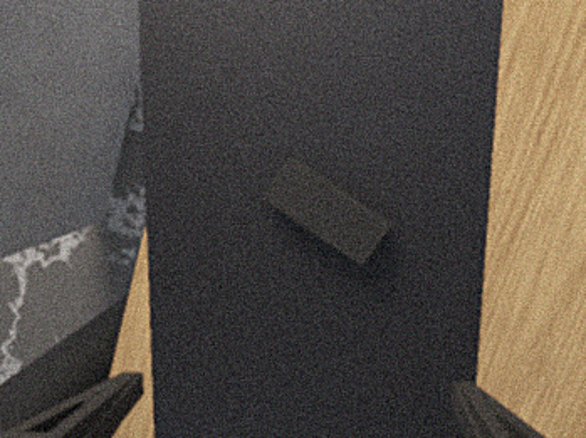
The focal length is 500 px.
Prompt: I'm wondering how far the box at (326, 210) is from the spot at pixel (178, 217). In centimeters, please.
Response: ~13.9 centimeters

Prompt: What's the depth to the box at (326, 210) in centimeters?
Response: ~42.5 centimeters

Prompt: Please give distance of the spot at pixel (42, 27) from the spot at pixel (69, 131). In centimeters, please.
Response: ~21.3 centimeters

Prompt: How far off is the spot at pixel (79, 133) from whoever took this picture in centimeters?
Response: ~100.3 centimeters

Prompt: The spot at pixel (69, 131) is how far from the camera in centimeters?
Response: ~96.8 centimeters

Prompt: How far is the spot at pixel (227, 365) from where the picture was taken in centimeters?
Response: ~49.0 centimeters

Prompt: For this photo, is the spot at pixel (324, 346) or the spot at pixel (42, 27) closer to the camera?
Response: The spot at pixel (324, 346)

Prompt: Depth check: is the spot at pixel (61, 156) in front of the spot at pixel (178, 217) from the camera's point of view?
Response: No

